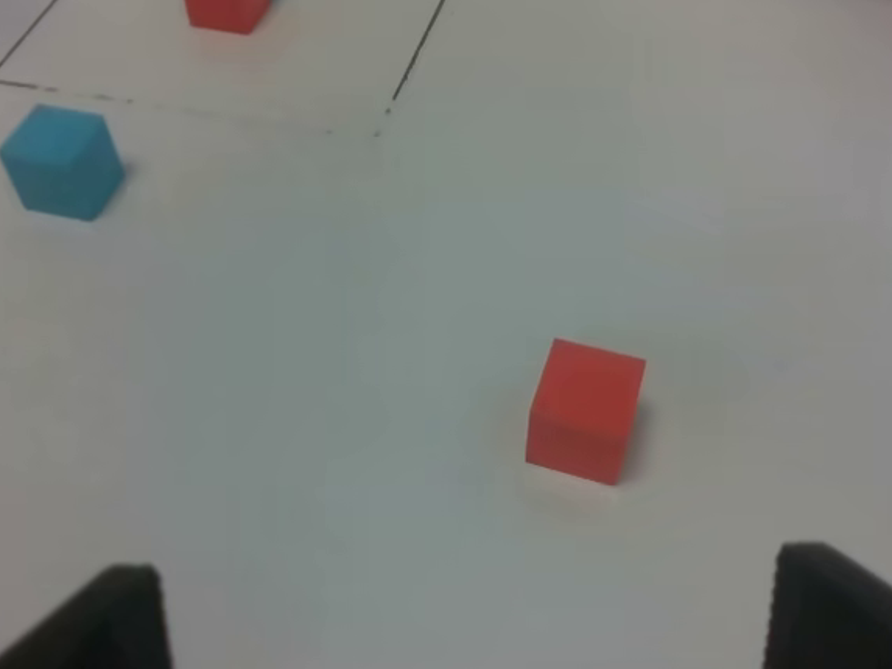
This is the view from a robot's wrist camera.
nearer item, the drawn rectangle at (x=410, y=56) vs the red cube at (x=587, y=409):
The red cube
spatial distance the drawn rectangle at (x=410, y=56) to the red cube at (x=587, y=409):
303mm
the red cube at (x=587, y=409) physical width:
40mm
